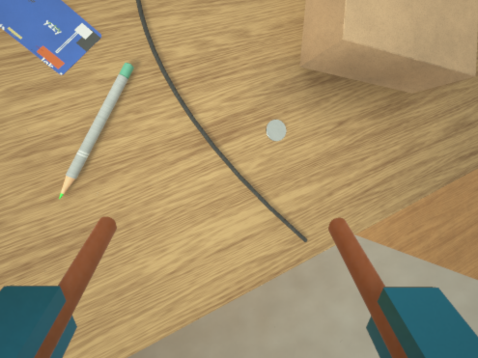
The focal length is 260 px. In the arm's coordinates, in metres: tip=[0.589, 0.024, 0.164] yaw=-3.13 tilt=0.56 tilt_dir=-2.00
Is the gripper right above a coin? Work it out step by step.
Coin: at (275, 130)
Spot straight below the gripper: (186, 190)
Gap right in the picture: about 0.098 m
Gap up in the picture: about 0.065 m
Picture right, in the arm's axes = (cos(yaw), sin(yaw)) = (cos(-3.13), sin(-3.13)) = (-1.000, -0.012)
Picture up, in the arm's axes = (-sin(yaw), cos(yaw)) = (0.012, -1.000)
Move = gap right * picture right + gap up * picture up = 0.098 * (-1.000, -0.012) + 0.065 * (0.012, -1.000) = (-0.097, -0.066) m
New position = tip + move = (0.589, 0.024) + (-0.097, -0.066) = (0.492, -0.042) m
Distance to move = sqrt((-0.097)^2 + (-0.066)^2) = 0.117 m
Lined up (within 0.02 m)? 0.117 >= 0.02, so no
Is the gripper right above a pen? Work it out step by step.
Pen: at (97, 126)
Spot straight below the gripper: (186, 190)
Gap right in the picture: about -0.083 m
Gap up in the picture: about 0.060 m
Picture right, in the arm's axes = (cos(yaw), sin(yaw)) = (cos(-3.13), sin(-3.13)) = (-1.000, -0.012)
Picture up, in the arm's axes = (-sin(yaw), cos(yaw)) = (0.012, -1.000)
Move = gap right * picture right + gap up * picture up = -0.083 * (-1.000, -0.012) + 0.060 * (0.012, -1.000) = (0.084, -0.059) m
New position = tip + move = (0.589, 0.024) + (0.084, -0.059) = (0.673, -0.035) m
Distance to move = sqrt(0.084^2 + (-0.059)^2) = 0.103 m
Lined up (within 0.02 m)? 0.103 >= 0.02, so no
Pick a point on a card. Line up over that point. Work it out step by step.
Card: at (40, 20)
Spot straight below the gripper: (186, 190)
Gap right in the picture: about -0.134 m
Gap up in the picture: about 0.156 m
Picture right, in the arm's axes = (cos(yaw), sin(yaw)) = (cos(-3.13), sin(-3.13)) = (-1.000, -0.012)
Picture up, in the arm's axes = (-sin(yaw), cos(yaw)) = (0.012, -1.000)
Move = gap right * picture right + gap up * picture up = -0.134 * (-1.000, -0.012) + 0.156 * (0.012, -1.000) = (0.136, -0.154) m
New position = tip + move = (0.589, 0.024) + (0.136, -0.154) = (0.725, -0.130) m
Distance to move = sqrt(0.136^2 + (-0.154)^2) = 0.205 m
Lined up before the move (within 0.02 m)? 0.205 >= 0.02, so no
